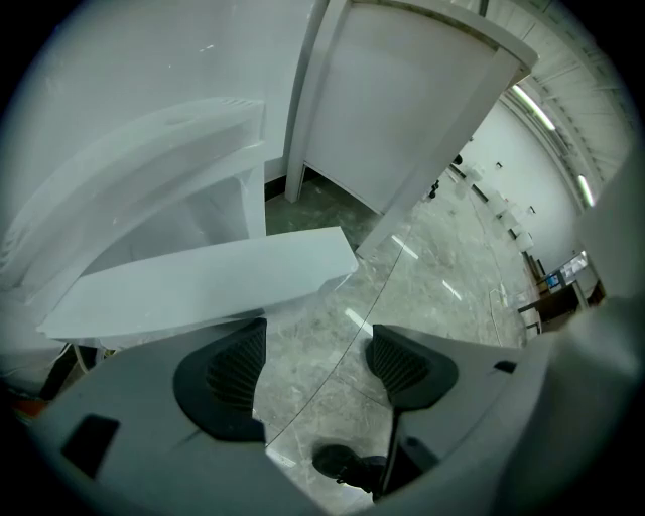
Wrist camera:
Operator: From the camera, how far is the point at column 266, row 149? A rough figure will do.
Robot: Roughly 12 cm.
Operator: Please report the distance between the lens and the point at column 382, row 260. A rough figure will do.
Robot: It's roughly 66 cm from the lens.
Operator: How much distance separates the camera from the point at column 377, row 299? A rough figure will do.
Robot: Estimated at 55 cm.
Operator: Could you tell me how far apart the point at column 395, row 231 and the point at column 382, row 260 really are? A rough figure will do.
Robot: roughly 25 cm
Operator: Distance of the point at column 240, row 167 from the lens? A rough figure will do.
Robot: Approximately 11 cm.
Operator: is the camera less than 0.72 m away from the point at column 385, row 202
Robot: Yes.
